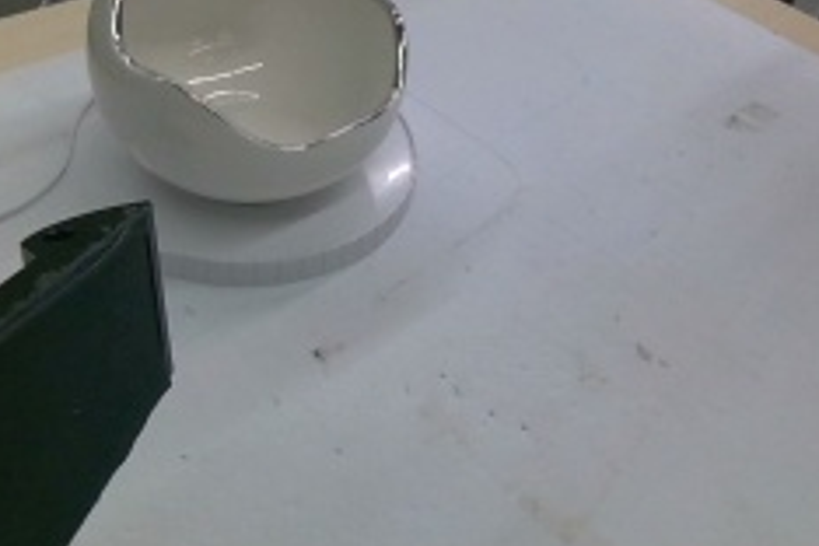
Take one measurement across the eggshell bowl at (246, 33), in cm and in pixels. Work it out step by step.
Actual span ≈ 13.0 cm
Opposite edges: (89, 61), (404, 61)
Apparent span = 404 - 89 = 315 px
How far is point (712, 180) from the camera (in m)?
0.455
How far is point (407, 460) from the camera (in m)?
0.286
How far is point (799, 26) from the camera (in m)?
0.653
